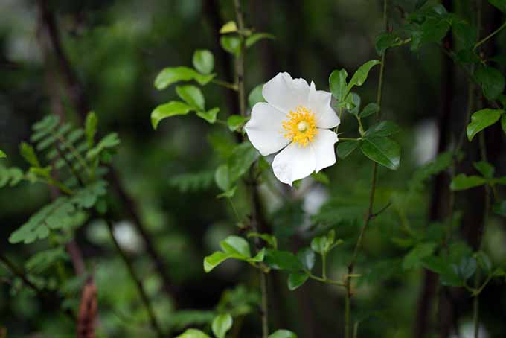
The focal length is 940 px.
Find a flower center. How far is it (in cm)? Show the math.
Position in the image: (300, 126)
Edge pixels: (300, 106), (300, 145)
Apparent span = 145 - 106 = 39 px
Physical span ~ 2.6 cm
Distance = focal length * physical span / apparent span = 940 * 2.6 / 39 = 62.7 cm
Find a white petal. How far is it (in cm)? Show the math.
Position in the image: (266, 129)
Edge pixels: (260, 102), (271, 153)
Apparent span = sqrt((271 - 260)**2 + (153 - 102)**2) = 52 px
Physical span ~ 3.5 cm
Distance = focal length * physical span / apparent span = 940 * 3.5 / 52 = 63.3 cm
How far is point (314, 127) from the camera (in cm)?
62.0
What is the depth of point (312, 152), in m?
0.611
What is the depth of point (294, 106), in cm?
62.4
